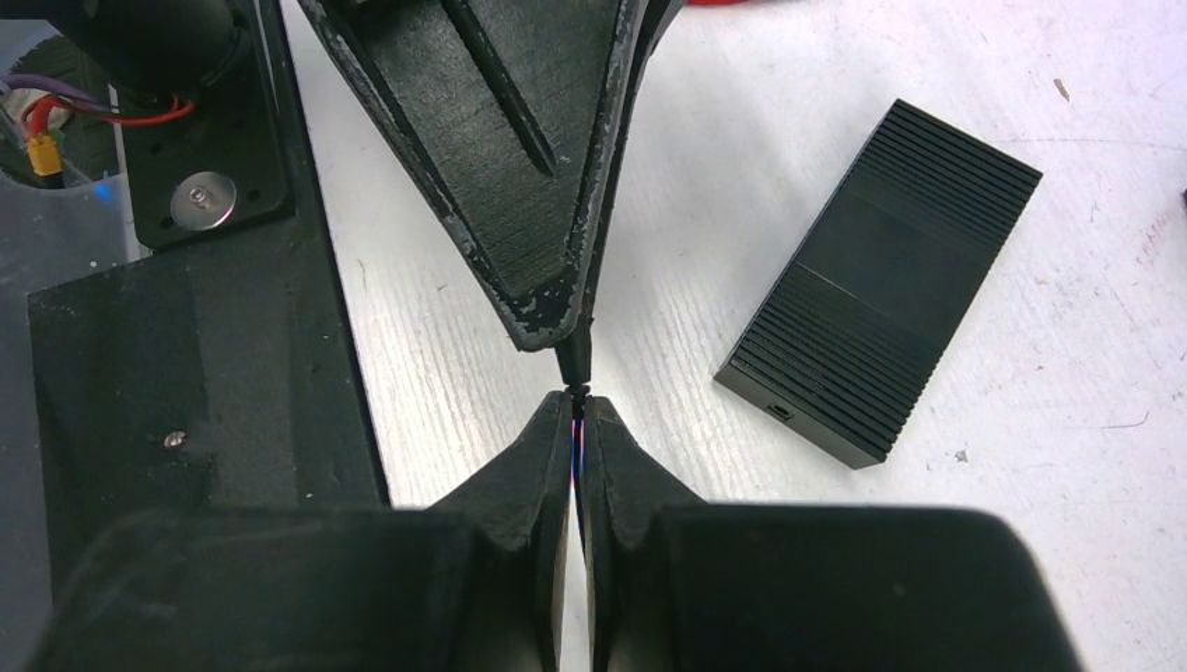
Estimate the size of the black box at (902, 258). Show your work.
Real size ≈ 14.1 cm
Edge pixels: (793, 428), (978, 142)
Apparent size = √((978 - 793)² + (428 - 142)²) = 341 px
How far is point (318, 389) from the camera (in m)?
0.255
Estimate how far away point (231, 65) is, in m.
0.287
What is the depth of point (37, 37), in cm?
31.5
